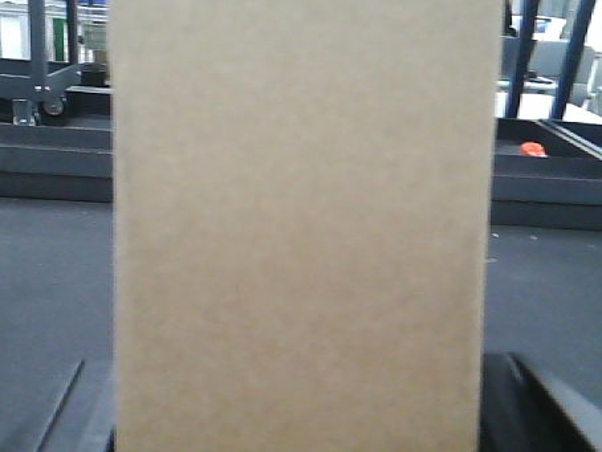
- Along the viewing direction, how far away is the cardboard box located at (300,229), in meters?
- The depth is 0.092 m.
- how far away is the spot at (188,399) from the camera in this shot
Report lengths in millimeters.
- Looks like 94 mm.
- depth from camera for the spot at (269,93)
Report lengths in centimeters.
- I'd say 8.8 cm.
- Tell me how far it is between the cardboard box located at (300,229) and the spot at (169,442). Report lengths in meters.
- Around 0.036 m, point to point.
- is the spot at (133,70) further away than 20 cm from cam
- Nope
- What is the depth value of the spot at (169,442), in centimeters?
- Approximately 9.3 cm.
